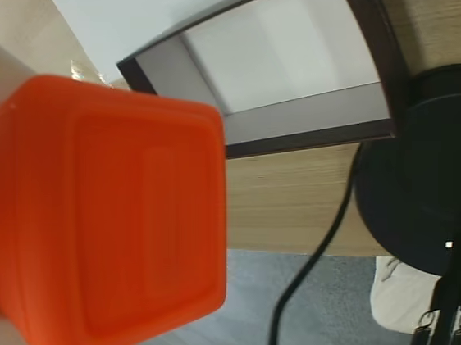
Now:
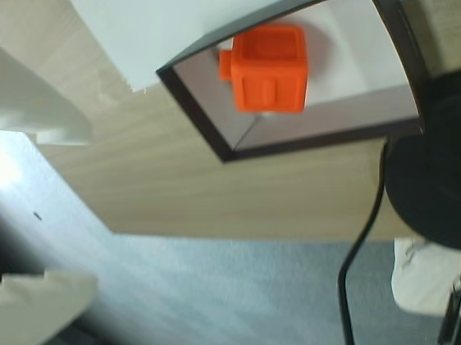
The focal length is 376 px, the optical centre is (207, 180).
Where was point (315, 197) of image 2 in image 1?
[284, 201]
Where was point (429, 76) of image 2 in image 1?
[408, 74]
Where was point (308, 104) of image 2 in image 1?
[277, 101]
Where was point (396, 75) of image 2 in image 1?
[371, 72]
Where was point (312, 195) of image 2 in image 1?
[281, 199]
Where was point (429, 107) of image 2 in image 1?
[405, 106]
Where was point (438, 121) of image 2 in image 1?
[415, 122]
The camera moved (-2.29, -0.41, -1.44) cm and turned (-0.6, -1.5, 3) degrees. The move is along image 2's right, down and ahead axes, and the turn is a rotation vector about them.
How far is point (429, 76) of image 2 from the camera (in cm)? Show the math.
Same point in image 1: (408, 74)
Lens distortion: too large to triangulate
Estimated depth ≈ 20.0 cm
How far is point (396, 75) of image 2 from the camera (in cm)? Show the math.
Same point in image 1: (371, 72)
Lens distortion: too large to triangulate
Estimated depth ≈ 20.9 cm
